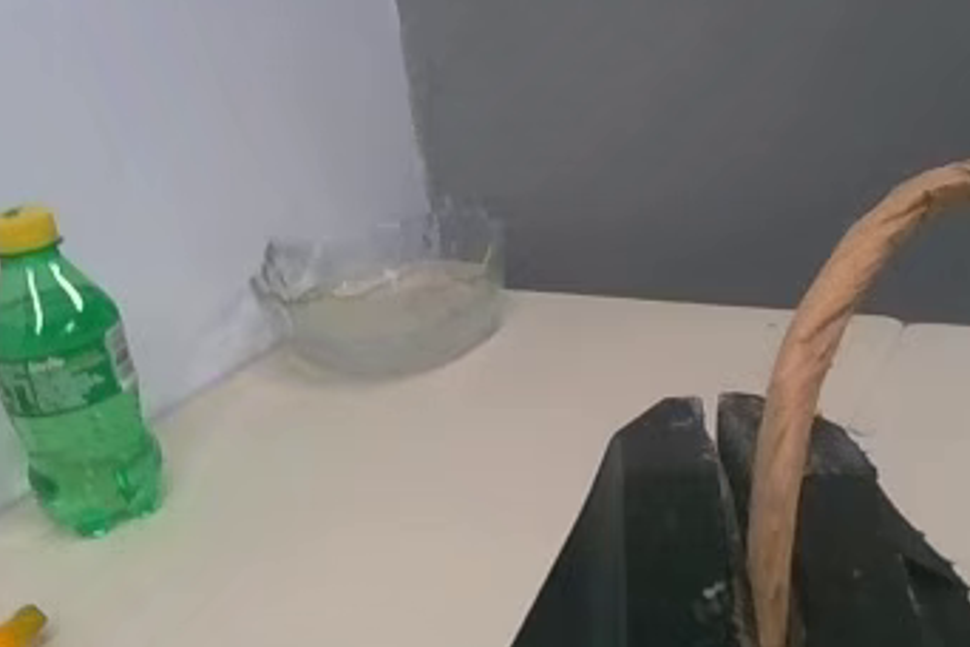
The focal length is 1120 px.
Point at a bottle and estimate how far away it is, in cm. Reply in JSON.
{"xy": [55, 347], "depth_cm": 51.2}
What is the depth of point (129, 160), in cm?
64.3
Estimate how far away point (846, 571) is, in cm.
6.7
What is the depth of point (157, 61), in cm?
65.6
